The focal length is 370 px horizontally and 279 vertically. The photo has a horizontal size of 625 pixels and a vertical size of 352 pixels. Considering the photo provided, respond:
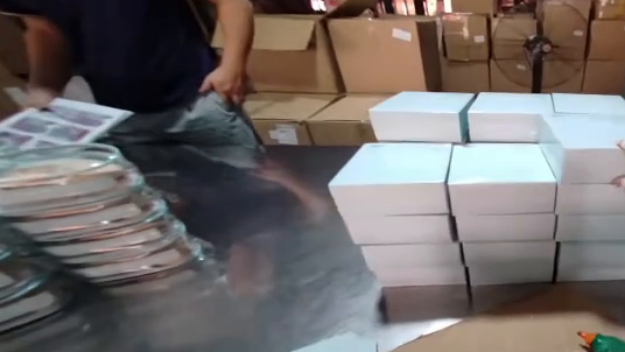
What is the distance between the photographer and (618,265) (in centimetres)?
39.5

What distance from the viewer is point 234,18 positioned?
1.03 metres

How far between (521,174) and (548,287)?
0.27 m

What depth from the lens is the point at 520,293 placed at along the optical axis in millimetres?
489

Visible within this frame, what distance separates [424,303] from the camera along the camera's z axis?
1.890 feet

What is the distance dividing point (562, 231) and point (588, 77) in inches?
92.79

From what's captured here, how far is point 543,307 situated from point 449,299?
15.3 cm

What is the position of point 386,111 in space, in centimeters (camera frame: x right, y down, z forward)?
(8.9, -11.9, 54.7)

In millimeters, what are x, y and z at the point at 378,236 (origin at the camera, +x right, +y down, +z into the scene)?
(70, 101, 508)

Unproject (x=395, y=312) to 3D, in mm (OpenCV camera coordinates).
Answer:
(107, 281, 595)

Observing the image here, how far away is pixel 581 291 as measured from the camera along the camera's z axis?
444 millimetres

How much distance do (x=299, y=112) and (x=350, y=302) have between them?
4.047ft

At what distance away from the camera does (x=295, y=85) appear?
68.79 inches

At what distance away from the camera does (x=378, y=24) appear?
1630 mm

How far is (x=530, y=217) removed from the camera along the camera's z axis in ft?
1.33

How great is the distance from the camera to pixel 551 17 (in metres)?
2.05
